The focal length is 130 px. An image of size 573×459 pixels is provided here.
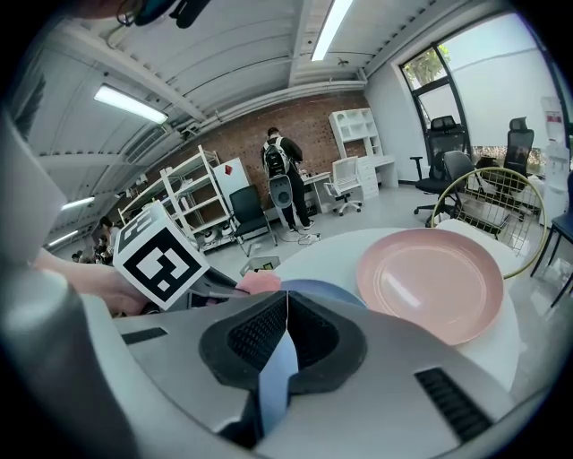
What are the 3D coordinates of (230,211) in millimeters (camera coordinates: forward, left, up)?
(2405, 1074, 250)

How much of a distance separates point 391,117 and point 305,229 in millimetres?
3015

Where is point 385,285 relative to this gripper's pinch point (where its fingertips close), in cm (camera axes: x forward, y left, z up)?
(9.2, -17.8, -5.4)

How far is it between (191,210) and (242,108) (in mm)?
2181

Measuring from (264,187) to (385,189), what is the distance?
105.01 inches

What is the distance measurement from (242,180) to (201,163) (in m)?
1.222

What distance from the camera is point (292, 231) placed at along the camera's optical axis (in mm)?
2278

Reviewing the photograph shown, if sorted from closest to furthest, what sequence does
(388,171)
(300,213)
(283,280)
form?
(283,280) → (300,213) → (388,171)

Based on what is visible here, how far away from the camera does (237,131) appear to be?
246.5cm

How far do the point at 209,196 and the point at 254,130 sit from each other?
5.739ft

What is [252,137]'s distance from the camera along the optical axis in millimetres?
2537

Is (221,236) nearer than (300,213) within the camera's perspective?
No

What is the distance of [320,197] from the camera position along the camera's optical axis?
8.553 ft

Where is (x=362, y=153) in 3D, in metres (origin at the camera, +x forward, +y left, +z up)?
(2.707, -1.697, 1.631)

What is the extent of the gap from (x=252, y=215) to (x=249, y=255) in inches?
24.41

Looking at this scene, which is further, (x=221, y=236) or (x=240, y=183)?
(x=221, y=236)

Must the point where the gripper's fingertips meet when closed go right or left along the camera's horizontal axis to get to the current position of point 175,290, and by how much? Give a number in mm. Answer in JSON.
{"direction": "left", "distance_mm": 103}

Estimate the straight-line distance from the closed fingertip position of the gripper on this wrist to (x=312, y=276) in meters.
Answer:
0.222

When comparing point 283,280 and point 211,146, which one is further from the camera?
point 211,146

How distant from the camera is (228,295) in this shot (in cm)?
15.8

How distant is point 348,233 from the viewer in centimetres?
41.1

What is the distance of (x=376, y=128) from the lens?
2338 mm

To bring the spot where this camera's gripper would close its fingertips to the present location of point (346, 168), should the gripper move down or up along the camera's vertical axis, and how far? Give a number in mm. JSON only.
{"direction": "up", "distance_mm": 903}

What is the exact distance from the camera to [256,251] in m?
2.053

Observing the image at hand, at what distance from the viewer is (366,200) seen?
94.40 inches

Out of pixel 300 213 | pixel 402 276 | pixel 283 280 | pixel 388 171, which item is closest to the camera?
pixel 402 276

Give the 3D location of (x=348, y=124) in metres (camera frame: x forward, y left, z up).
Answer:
(2.327, -1.258, 2.096)
